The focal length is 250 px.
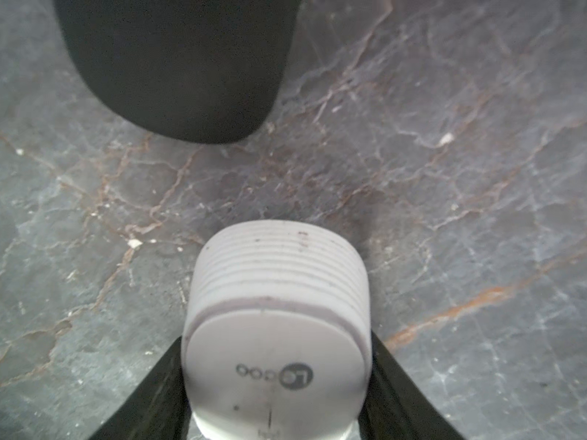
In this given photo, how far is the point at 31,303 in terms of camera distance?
98mm

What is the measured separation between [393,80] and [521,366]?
0.371ft

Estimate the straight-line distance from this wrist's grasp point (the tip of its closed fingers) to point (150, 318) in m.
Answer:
0.054

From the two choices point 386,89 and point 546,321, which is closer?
point 386,89

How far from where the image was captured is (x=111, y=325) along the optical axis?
10.1 cm

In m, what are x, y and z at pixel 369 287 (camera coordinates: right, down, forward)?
(0.028, 0.023, 0.095)

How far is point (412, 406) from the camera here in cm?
6.7

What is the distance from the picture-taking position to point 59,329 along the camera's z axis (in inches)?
4.02

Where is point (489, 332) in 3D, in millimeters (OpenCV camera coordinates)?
(73, 39, 100)

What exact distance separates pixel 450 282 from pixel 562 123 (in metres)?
0.054

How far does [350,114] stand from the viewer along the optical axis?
0.250 feet

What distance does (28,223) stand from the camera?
0.087 m

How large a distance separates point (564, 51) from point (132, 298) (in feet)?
0.522

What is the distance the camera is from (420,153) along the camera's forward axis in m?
0.080

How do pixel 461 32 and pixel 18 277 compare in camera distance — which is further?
pixel 18 277

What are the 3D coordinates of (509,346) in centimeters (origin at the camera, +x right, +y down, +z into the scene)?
(8.1, 4.5, 10.2)

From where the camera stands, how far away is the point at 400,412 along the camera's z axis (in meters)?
0.068

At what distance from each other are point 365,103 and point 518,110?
0.143 ft

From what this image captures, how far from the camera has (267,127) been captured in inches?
3.03

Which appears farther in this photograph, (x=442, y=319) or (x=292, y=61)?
(x=442, y=319)

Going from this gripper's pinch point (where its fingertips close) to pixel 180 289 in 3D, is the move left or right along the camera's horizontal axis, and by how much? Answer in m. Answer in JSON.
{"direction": "left", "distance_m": 0.038}

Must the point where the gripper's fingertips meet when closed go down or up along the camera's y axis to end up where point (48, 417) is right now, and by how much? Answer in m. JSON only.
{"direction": "down", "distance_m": 0.047}

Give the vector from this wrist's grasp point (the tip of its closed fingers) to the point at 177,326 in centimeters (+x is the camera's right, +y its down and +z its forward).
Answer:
(-4.1, -0.7, 0.5)

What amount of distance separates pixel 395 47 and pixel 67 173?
0.114 m
